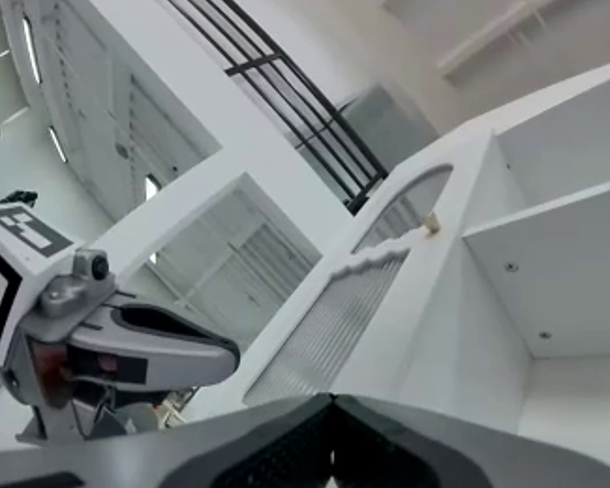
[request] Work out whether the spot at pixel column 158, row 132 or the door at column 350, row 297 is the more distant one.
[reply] That's the spot at pixel column 158, row 132.
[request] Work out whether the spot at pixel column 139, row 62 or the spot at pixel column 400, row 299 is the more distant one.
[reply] That's the spot at pixel column 139, row 62.
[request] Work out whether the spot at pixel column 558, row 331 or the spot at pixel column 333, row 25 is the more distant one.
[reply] That's the spot at pixel column 333, row 25.
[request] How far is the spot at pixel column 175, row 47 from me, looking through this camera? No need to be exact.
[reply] Looks like 185 cm.
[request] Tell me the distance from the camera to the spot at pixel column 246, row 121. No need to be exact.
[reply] Looks like 196 cm.
